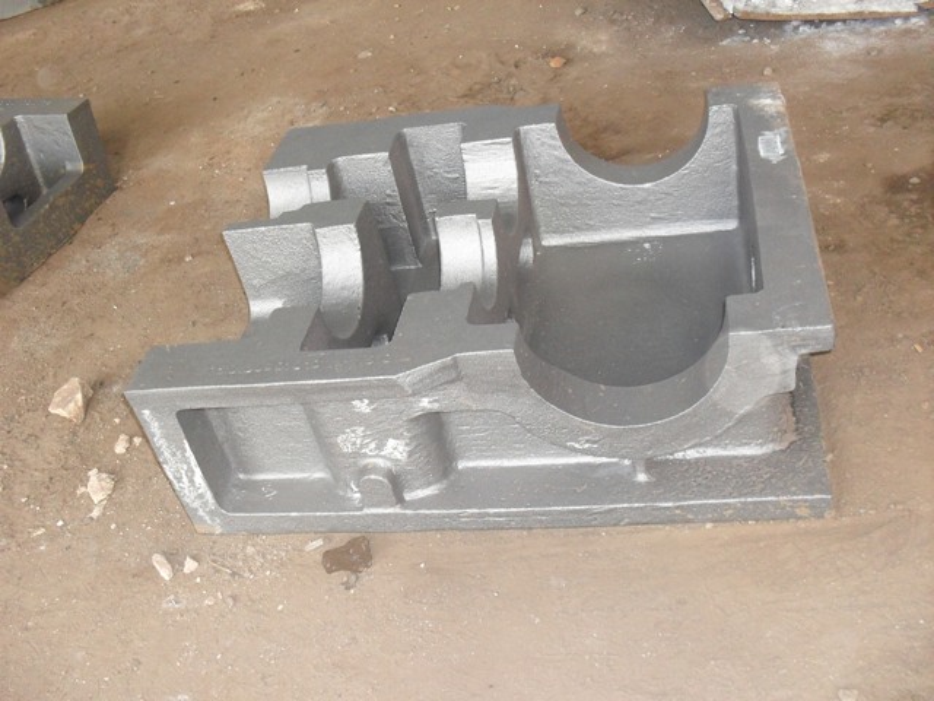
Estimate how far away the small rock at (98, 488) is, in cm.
178.8
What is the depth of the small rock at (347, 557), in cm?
155.7
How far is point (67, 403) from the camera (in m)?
1.95
